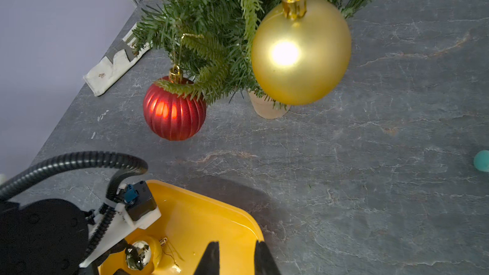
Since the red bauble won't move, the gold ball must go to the left in the image to meet it.
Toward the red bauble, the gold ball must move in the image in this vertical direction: down.
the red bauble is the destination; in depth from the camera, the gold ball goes farther
